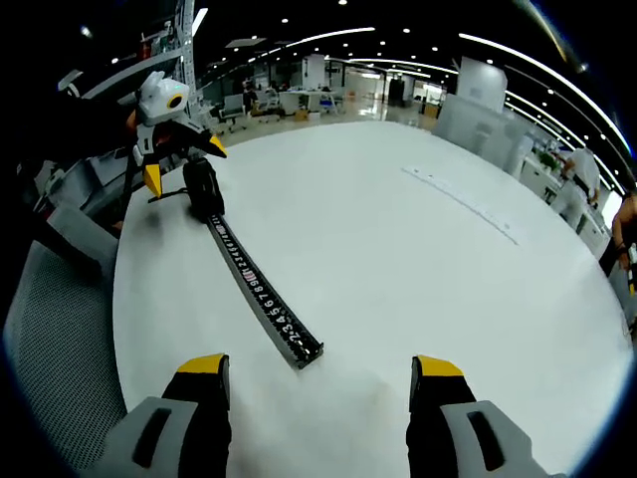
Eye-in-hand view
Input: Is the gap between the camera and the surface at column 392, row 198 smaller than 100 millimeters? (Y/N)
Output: N
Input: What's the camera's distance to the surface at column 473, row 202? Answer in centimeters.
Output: It's roughly 34.0 centimeters from the lens.
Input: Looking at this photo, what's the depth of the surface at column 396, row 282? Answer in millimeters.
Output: That's 211 millimeters.
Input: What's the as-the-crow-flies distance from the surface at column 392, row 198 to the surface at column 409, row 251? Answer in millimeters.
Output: That's roughly 121 millimeters.
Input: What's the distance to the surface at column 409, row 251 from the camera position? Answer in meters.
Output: 0.242 meters from the camera.
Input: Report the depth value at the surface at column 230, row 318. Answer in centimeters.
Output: The depth is 18.1 centimeters.
